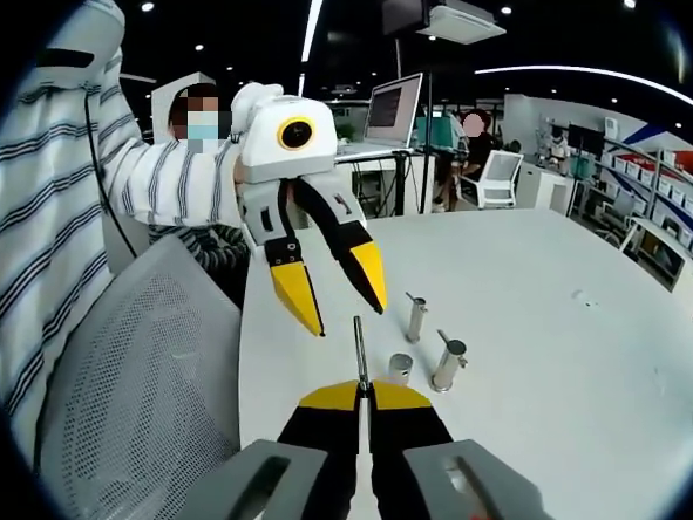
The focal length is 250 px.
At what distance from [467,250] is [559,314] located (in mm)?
246

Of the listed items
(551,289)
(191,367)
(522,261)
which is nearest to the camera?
(191,367)

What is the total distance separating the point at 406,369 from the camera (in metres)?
0.182

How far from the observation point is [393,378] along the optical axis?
19.2cm

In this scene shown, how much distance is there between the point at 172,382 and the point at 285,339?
15.4 centimetres

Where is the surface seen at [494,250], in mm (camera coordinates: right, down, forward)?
(331, -26, 489)

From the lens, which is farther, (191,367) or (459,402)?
(191,367)

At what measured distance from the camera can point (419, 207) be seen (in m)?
2.079

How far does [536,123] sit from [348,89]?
13.238 ft

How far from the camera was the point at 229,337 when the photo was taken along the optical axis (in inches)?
12.20

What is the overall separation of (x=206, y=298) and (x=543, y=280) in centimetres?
58.6

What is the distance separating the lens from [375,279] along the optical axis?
0.528 ft

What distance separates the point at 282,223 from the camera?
6.60 inches

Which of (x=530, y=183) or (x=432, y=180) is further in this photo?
(x=530, y=183)

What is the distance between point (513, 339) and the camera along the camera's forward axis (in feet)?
0.880

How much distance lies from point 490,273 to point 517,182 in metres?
3.278

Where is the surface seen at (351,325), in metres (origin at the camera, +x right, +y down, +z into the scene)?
(0.006, 0.085, 0.319)

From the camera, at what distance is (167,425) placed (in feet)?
0.498

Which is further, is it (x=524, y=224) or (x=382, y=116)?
(x=382, y=116)

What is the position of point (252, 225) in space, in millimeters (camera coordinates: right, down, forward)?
(-66, -25, 165)

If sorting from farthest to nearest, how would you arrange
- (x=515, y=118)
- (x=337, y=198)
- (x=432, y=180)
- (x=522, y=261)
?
(x=515, y=118)
(x=432, y=180)
(x=522, y=261)
(x=337, y=198)

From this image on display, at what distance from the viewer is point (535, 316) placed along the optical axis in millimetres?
298

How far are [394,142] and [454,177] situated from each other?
1.678m
